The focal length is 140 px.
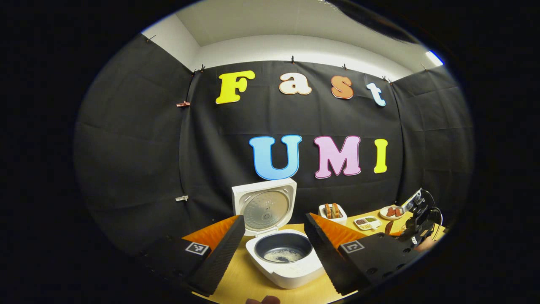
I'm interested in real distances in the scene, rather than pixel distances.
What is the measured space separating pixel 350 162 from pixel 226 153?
84.4 centimetres

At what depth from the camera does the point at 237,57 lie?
0.905m

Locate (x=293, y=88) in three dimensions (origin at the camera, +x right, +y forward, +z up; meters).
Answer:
(0.173, 0.859, 0.538)

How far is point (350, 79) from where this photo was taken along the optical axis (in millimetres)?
841

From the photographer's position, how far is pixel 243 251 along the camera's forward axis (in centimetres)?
47.7

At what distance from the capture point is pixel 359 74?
2.740 ft

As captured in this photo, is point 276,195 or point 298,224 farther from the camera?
point 298,224

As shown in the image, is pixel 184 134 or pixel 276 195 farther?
pixel 184 134

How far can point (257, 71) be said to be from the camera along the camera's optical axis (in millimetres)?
867

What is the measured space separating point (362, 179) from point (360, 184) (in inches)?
1.65

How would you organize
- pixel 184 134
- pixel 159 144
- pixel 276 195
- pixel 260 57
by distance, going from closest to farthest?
pixel 276 195, pixel 159 144, pixel 184 134, pixel 260 57

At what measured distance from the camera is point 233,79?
86.1 cm

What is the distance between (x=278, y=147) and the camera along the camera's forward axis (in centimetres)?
84.0

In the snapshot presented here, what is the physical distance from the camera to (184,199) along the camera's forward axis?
0.724 metres

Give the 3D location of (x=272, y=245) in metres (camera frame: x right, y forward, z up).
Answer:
(0.012, 0.432, -0.422)

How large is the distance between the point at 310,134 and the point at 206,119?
71.0 cm

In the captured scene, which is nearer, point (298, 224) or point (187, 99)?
point (298, 224)

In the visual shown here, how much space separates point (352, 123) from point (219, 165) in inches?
38.84

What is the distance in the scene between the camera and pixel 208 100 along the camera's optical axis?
85.0 centimetres

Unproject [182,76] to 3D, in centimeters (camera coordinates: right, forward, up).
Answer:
(-69.0, 73.0, 69.1)

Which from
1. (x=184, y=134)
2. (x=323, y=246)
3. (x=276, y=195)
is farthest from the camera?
(x=184, y=134)

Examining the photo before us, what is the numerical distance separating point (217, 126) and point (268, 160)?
0.437 metres

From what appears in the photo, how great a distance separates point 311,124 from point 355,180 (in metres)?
0.557
